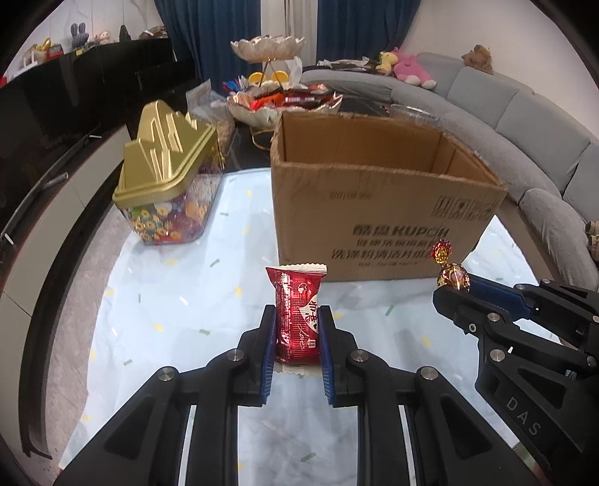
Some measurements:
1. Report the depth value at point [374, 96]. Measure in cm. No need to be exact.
148 cm
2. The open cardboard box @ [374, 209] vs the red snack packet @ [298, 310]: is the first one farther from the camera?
Yes
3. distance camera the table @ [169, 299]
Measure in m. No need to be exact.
0.25 m
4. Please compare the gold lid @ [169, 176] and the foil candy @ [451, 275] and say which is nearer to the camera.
The foil candy
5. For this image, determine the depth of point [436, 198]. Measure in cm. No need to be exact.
16 cm
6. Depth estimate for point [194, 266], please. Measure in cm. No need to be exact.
28 cm
